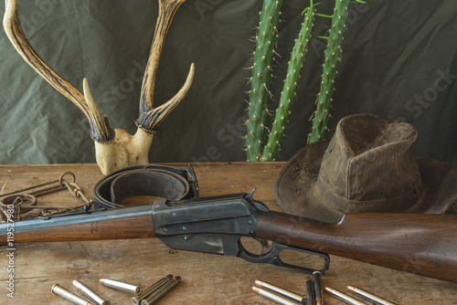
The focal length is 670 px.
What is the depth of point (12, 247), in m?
1.143
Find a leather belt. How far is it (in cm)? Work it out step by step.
Pixel: (145, 184)
Edge pixels: (93, 191), (196, 179)
Span in pixels = √((196 - 93)² + (191 - 179)²) = 104 px
Physical span ≈ 19.9 cm
Distance = focal length · physical span / span in pixels = 670 · 19.9 / 104 = 128.2 cm
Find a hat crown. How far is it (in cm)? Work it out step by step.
Pixel: (370, 165)
Edge pixels: (320, 171), (416, 161)
Span in pixels = √((416 - 320)² + (171 - 161)²) = 97 px
Physical span ≈ 17.4 cm
Distance = focal length · physical span / span in pixels = 670 · 17.4 / 97 = 120.2 cm
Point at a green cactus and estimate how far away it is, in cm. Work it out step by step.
Pixel: (289, 87)
Edge pixels: (269, 160), (313, 3)
Span in pixels = √((313 - 269)² + (160 - 3)²) = 163 px
Physical span ≈ 36.7 cm
Distance = focal length · physical span / span in pixels = 670 · 36.7 / 163 = 150.9 cm
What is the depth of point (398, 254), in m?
1.026
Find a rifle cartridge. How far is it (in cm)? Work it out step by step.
Pixel: (121, 286)
Edge pixels: (100, 280), (141, 290)
Span in pixels = √((141 - 100)² + (290 - 280)²) = 42 px
Physical span ≈ 6.7 cm
Distance = focal length · physical span / span in pixels = 670 · 6.7 / 42 = 106.9 cm
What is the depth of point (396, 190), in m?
1.211
